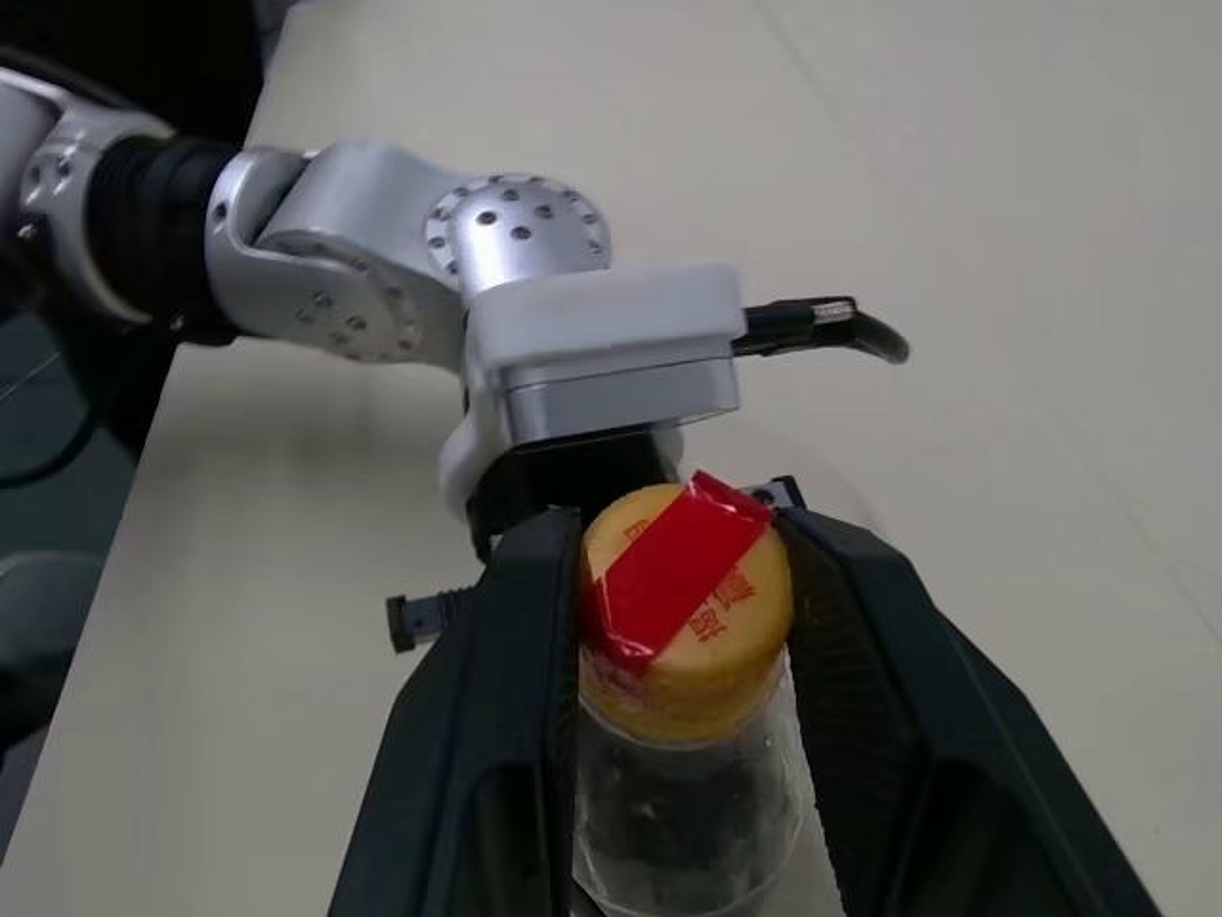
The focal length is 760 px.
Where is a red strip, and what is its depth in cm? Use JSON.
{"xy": [690, 549], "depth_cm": 8.9}
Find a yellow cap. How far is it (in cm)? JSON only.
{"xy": [701, 686], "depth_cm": 8.2}
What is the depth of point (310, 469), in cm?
31.8
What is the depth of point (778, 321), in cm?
17.5
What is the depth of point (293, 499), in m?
0.315
